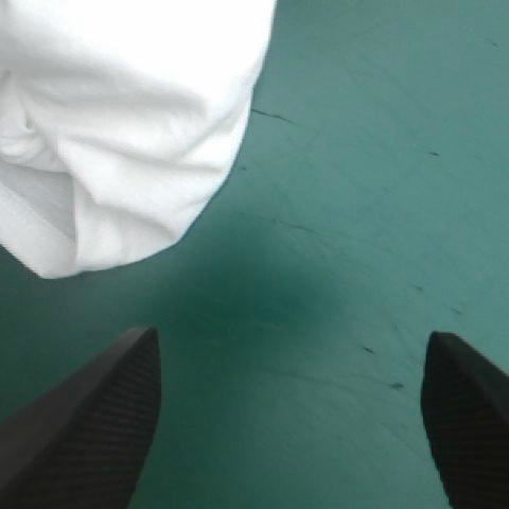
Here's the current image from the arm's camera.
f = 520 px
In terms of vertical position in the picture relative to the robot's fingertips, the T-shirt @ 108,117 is further up.
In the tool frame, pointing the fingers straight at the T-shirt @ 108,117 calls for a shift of 0.06 meters to the left and 0.05 meters up.
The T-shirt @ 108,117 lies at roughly 0.18 meters from the camera.
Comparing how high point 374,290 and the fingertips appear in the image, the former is higher.
